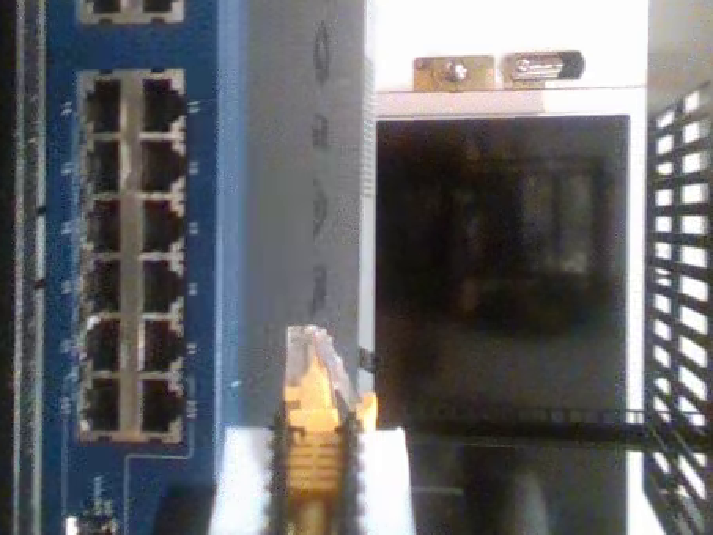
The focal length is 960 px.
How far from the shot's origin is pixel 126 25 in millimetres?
225

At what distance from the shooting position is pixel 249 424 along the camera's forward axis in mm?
253

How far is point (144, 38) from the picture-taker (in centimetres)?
22.5

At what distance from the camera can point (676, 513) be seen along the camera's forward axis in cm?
49.9

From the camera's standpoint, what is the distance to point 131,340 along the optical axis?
0.747 feet

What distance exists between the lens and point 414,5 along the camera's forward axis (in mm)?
792

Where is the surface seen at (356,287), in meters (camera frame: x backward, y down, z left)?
(-0.444, 0.009, 0.000)

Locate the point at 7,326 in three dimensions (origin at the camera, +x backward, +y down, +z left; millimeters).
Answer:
(-222, 14, 81)

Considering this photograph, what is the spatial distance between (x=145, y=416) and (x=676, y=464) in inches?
13.99

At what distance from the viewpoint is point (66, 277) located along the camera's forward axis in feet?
0.751

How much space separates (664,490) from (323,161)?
302 millimetres

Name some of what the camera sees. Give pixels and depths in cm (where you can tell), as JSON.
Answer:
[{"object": "cable", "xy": [310, 499]}, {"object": "blue network switch", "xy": [205, 183], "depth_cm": 22.4}]

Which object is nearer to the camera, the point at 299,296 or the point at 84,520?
the point at 84,520

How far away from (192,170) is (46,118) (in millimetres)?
38

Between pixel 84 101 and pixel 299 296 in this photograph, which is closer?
pixel 84 101

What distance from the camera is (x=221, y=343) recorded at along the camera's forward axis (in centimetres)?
22.6

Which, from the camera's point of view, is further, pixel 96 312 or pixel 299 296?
pixel 299 296

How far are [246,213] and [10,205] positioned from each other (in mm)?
57
